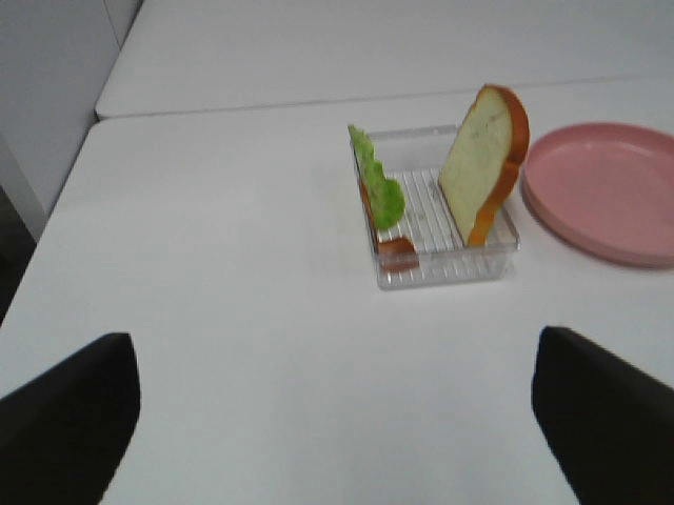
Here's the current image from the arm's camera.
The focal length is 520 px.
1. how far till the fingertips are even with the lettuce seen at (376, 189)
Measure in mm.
421 millimetres
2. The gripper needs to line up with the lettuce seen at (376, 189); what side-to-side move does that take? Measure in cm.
4.9 centimetres to the right
